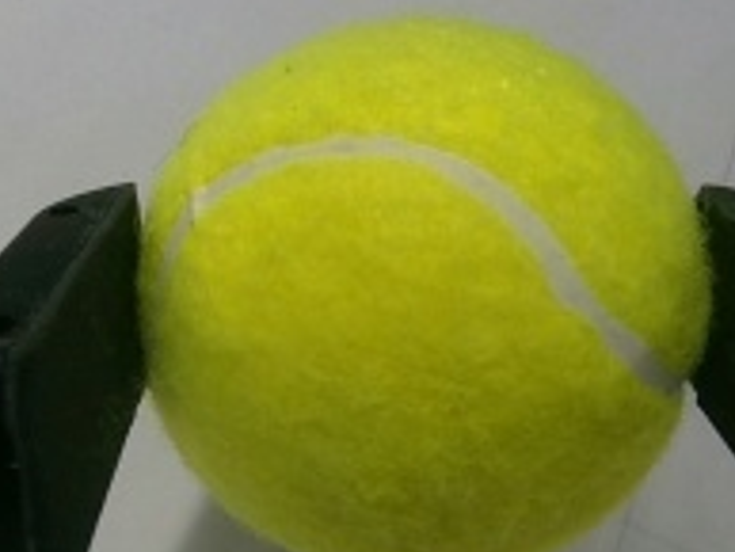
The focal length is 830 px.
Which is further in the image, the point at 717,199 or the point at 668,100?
the point at 668,100

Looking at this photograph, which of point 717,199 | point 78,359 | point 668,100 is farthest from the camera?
point 668,100

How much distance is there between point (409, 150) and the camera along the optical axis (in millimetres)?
86

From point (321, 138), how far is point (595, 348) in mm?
37

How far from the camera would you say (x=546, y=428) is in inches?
3.49

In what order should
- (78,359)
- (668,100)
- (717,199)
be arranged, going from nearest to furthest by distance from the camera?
1. (78,359)
2. (717,199)
3. (668,100)

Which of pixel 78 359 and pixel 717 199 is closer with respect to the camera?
pixel 78 359

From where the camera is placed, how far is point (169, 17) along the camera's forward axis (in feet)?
0.676

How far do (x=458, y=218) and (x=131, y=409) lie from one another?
0.047 metres

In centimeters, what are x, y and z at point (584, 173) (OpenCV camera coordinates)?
(2.3, -1.1, 8.9)

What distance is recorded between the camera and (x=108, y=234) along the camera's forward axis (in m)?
0.096

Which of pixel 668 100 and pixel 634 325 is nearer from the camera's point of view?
pixel 634 325

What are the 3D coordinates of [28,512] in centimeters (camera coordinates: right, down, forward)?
(-3.2, 2.2, 7.7)

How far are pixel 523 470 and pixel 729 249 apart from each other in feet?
0.122

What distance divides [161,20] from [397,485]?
15.3 cm

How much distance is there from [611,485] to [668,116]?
146mm

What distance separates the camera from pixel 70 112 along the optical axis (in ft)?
0.611

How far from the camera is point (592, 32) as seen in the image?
0.227m

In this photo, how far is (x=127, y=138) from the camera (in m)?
0.185

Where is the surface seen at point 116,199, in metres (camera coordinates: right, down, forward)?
(-0.031, -0.009, 0.103)

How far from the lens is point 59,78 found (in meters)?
0.191

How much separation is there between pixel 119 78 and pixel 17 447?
0.136 meters

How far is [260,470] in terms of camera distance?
9.4cm
